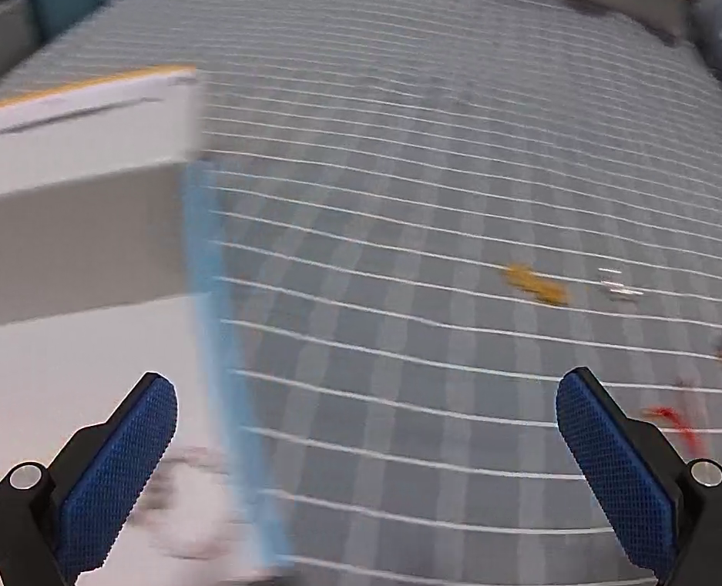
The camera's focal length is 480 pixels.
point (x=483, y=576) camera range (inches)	8.9
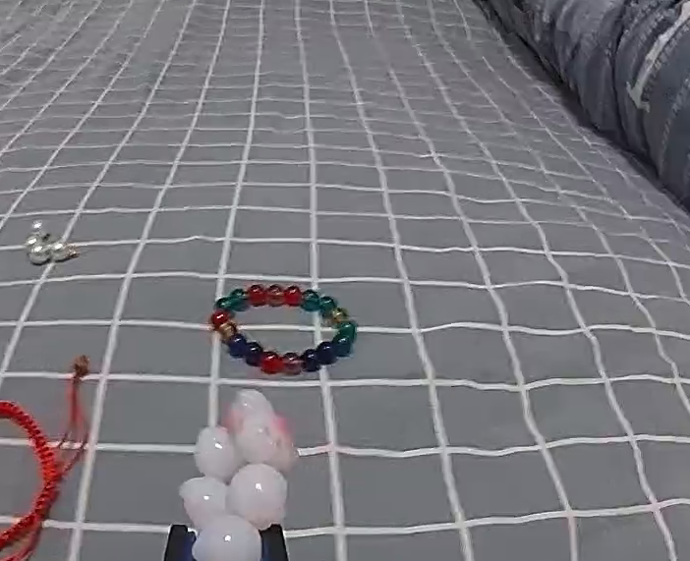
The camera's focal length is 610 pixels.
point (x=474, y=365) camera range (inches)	11.4
